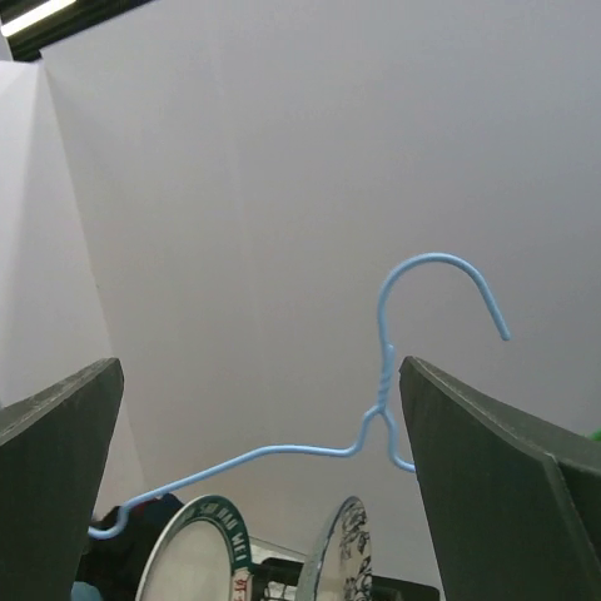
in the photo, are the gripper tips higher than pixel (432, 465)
Yes.
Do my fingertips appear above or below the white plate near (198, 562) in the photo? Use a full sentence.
In the photo, the fingertips are above the white plate near (198, 562).
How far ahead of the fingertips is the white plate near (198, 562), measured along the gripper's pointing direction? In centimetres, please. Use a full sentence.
The forward distance from the fingertips along the gripper's pointing direction to the white plate near (198, 562) is 4.1 centimetres.
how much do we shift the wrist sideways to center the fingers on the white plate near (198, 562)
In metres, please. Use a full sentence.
Measured left/right from the fingertips, the white plate near (198, 562) sits 0.068 metres to the left.
